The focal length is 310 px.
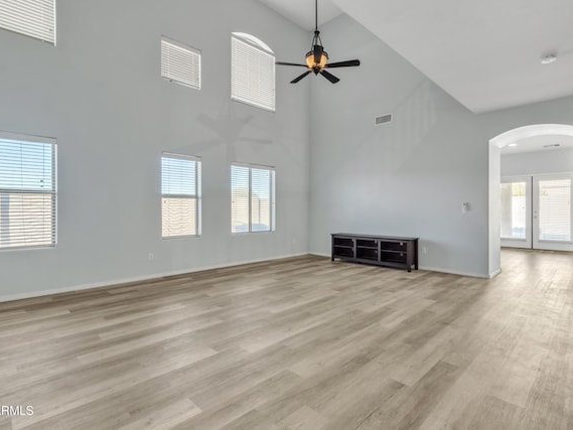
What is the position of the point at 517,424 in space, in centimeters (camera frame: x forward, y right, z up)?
(182, 135, -122)

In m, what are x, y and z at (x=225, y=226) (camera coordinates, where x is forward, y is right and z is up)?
(6.75, -1.35, -0.24)

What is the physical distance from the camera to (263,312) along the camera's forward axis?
379 cm

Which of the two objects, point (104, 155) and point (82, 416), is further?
point (104, 155)

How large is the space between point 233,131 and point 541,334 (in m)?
6.09

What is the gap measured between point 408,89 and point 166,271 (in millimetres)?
6267

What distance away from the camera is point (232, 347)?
2.82 m

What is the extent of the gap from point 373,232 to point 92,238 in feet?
18.8

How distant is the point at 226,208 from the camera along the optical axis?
6758 millimetres

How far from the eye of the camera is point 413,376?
2.35 metres

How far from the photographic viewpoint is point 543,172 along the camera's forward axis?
974 cm

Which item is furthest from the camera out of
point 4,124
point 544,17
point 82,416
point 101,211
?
point 101,211

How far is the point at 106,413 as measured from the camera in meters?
1.90

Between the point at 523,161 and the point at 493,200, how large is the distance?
5.81 metres

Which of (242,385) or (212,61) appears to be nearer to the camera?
(242,385)

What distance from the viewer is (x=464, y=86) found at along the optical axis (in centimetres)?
457

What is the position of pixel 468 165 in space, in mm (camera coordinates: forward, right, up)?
(5957, 3487, 945)

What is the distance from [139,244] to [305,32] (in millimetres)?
7134

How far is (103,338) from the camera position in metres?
3.01

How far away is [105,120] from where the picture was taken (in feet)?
16.5

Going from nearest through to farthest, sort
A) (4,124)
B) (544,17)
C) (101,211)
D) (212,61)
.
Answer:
(544,17) < (4,124) < (101,211) < (212,61)

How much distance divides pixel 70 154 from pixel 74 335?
2924 mm
